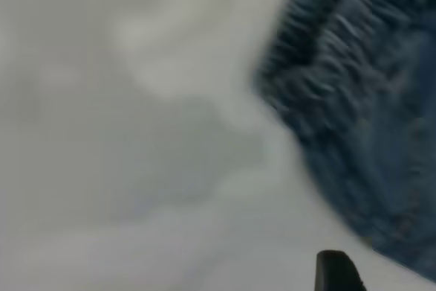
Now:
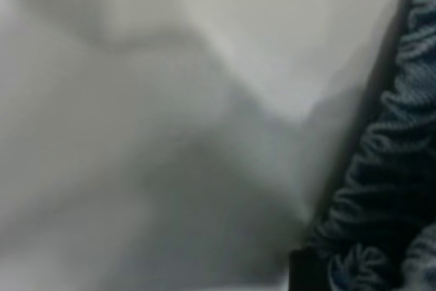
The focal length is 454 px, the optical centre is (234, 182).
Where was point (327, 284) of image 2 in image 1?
on the gripper
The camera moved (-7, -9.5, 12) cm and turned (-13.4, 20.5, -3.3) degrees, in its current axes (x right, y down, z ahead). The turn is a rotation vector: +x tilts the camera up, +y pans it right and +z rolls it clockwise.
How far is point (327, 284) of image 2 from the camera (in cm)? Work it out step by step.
Match in image 1: it moves with the camera, so can't triangulate
Depth by eye ≈ 10.6 cm
